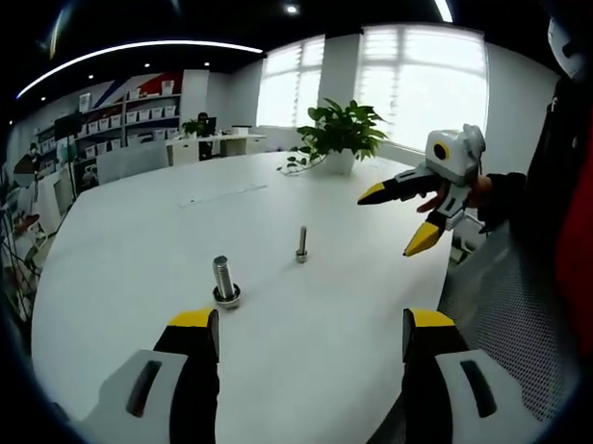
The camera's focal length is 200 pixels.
the spot at (410, 150) camera range	7 feet
the spot at (136, 166) distance from the spot at (410, 150)	9 feet
the small bolt at pixel (301, 244) depth from viewpoint	1 foot
the spot at (181, 74) to the large bolt at pixel (224, 281) dist	19 feet
depth at the spot at (181, 74)	12 feet
range to the spot at (352, 80)	8 feet
straight-line distance the spot at (214, 139) to the small bolt at pixel (301, 244)	10 feet
sensor-to-spot at (313, 253) distance	1 foot
